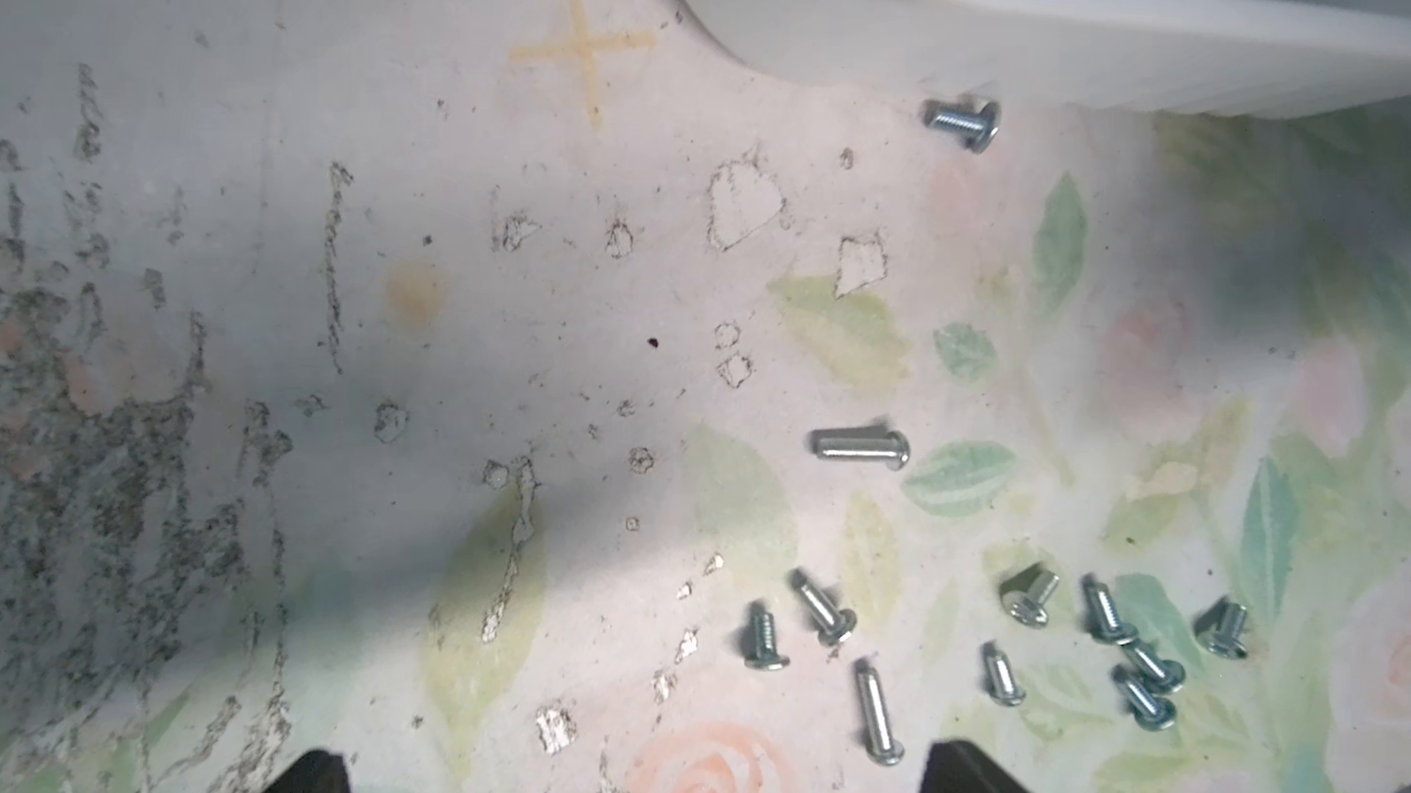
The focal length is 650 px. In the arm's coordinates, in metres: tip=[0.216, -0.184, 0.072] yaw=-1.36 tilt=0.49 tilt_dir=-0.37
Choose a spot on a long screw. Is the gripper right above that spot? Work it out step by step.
Long screw: at (876, 710)
Where the gripper would land: (569, 593)
Gap right in the picture: about 0.083 m
Gap up in the picture: about -0.038 m
Picture right, in the arm's axes = (cos(yaw), sin(yaw)) = (cos(-1.36), sin(-1.36)) = (0.209, -0.978)
Picture up, in the arm's axes = (-sin(yaw), cos(yaw)) = (0.978, 0.209)
Move = gap right * picture right + gap up * picture up = 0.083 * (0.209, -0.978) + (-0.038) * (0.978, 0.209) = (-0.020, -0.089) m
New position = tip + move = (0.216, -0.184) + (-0.020, -0.089) = (0.196, -0.273) m
Distance to move = sqrt((-0.020)^2 + (-0.089)^2) = 0.091 m
Lined up (within 0.02 m)? 0.091 >= 0.02, so no
